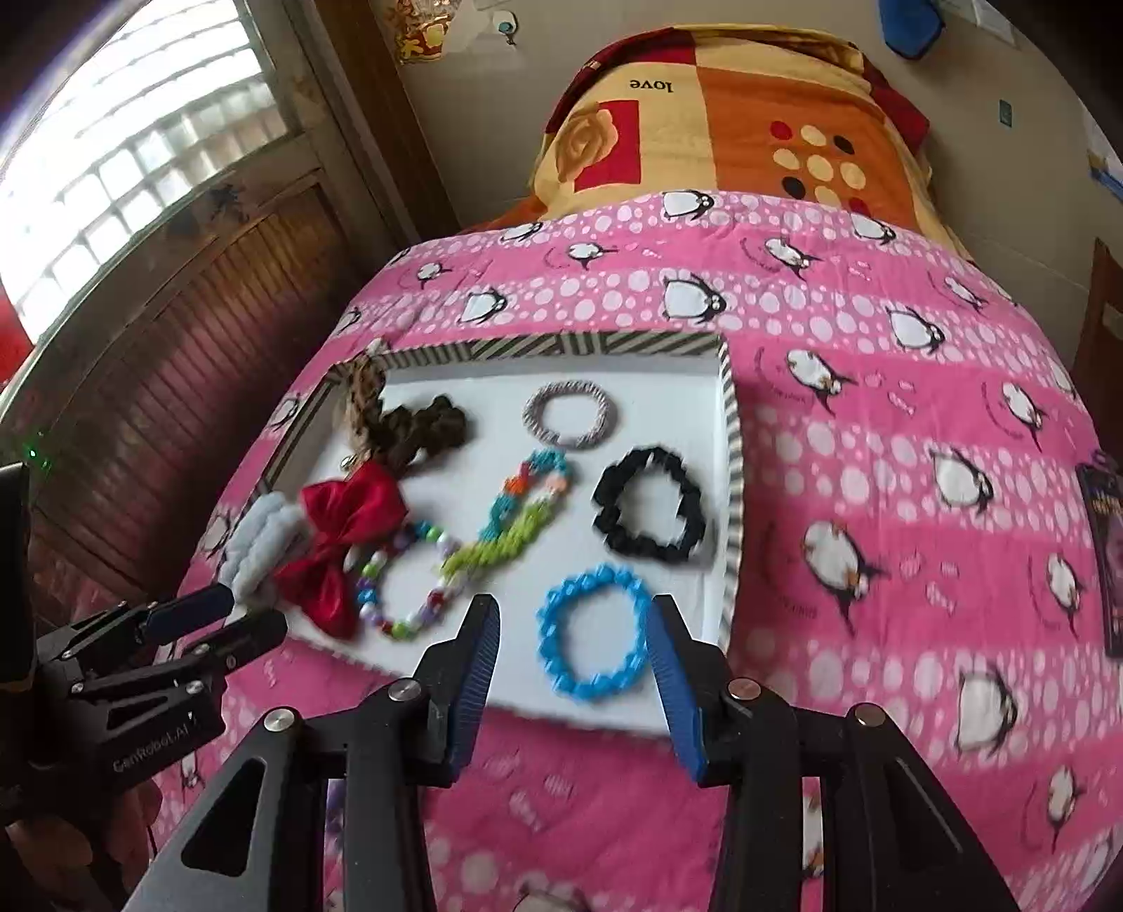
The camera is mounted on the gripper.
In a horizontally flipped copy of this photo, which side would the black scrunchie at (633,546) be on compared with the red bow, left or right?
Left
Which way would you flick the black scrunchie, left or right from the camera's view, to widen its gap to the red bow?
Right
